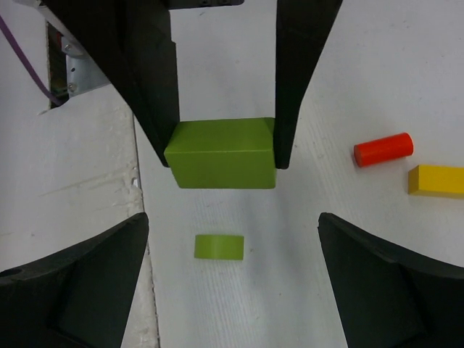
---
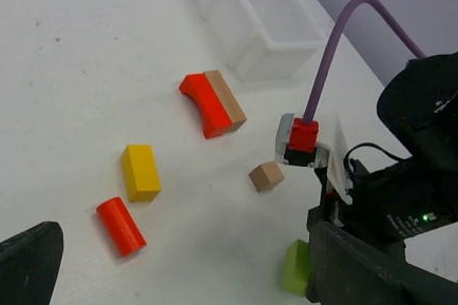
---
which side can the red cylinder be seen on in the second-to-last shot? right
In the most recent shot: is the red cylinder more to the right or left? left
